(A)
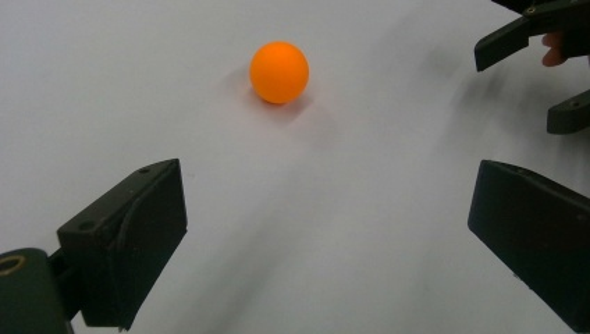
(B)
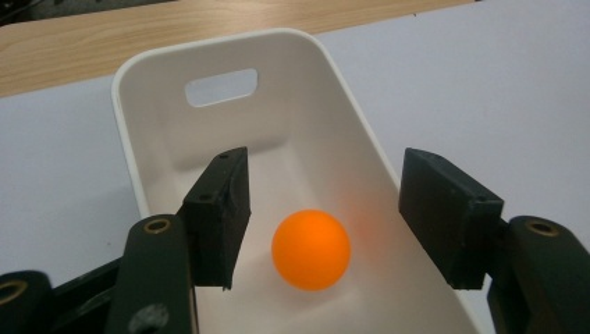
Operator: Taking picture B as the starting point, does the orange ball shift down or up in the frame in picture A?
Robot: up
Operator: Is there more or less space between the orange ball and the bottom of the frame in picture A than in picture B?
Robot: more
